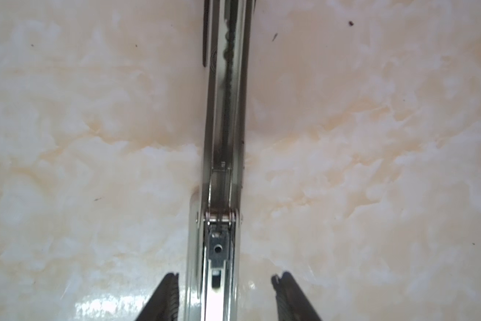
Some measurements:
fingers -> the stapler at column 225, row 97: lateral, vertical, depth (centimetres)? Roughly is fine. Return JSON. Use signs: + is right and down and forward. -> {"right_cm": 0, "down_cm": -5, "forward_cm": 6}
